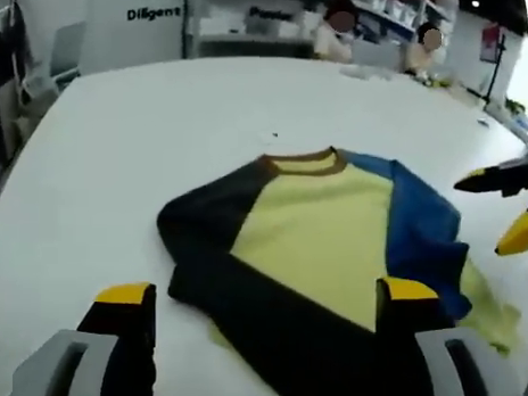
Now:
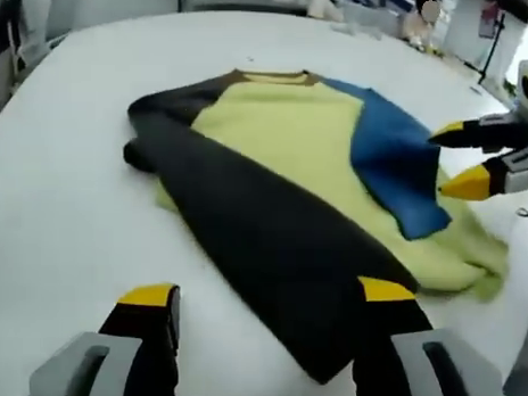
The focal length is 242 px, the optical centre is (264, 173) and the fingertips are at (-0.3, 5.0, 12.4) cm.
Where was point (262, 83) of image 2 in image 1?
[294, 176]
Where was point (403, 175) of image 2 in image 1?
[433, 274]
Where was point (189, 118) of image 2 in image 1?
[227, 238]
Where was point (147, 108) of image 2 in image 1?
[179, 220]
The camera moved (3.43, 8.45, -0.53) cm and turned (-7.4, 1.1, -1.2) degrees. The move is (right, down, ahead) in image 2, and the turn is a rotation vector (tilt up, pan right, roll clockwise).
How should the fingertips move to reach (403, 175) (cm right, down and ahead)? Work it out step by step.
Match in image 1: (433, 274)
Lens distortion: too large to triangulate
Depth ≈ 21.7 cm
Right of the camera ≈ 14.1 cm
Down from the camera ≈ 0.2 cm
Offset = (right, down, depth) - fingertips = (14.1, 0.2, 21.7) - (-0.3, 5.0, 12.4) = (14.4, -4.8, 9.3) cm
Between the fingers? no
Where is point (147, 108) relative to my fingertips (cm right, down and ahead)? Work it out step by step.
Match in image 1: (179, 220)
Lens distortion: too large to triangulate
Depth ≈ 22.5 cm
Right of the camera ≈ -12.3 cm
Down from the camera ≈ -6.8 cm
Offset = (right, down, depth) - fingertips = (-12.3, -6.8, 22.5) - (-0.3, 5.0, 12.4) = (-12.0, -11.8, 10.1) cm
Between the fingers? no
